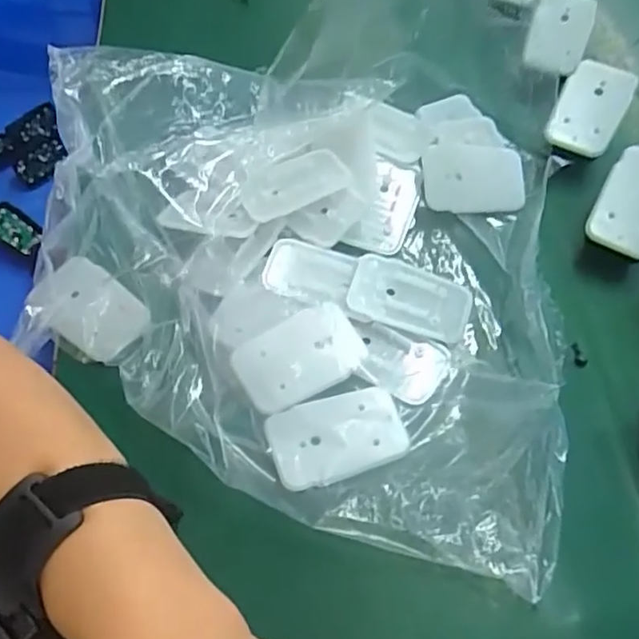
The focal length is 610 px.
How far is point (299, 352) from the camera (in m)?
0.328
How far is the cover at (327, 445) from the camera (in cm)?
31.4
